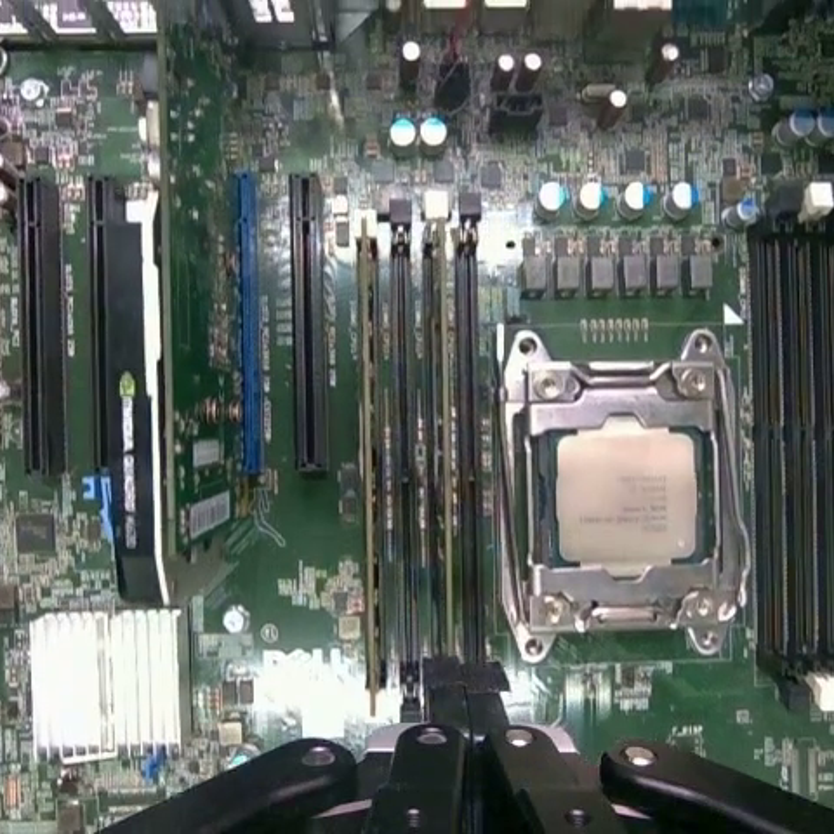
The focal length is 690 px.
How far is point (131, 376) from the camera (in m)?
0.145
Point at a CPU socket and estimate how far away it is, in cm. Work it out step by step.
Pixel: (622, 537)
Edge pixels: (618, 362), (626, 629)
Size in the image = √((626 − 618)² + (629 − 362)²) = 267 px
True size ≈ 8.3 cm
Distance from the camera = focal length × true size / size in the image = 690 × 8.3 / 267 = 21.4 cm
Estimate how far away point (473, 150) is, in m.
0.217
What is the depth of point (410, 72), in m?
0.210
